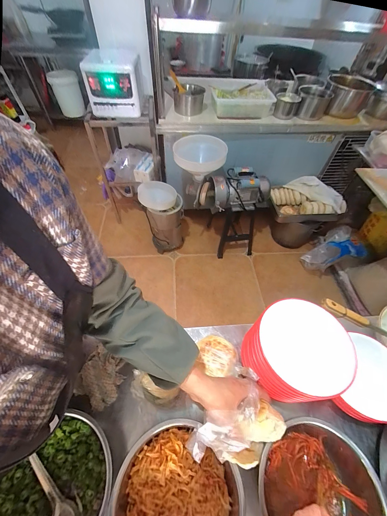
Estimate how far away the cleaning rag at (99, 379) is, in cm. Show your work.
Edge pixels: (107, 350), (93, 411)
Real span ~ 13.8 cm
Span in the image = sqrt((107 - 93)**2 + (411 - 350)**2) = 63 px
Focal length ~ 210 px
Depth = focal length * real span / span in the image = 210 * 13.8 / 63 = 46.0 cm
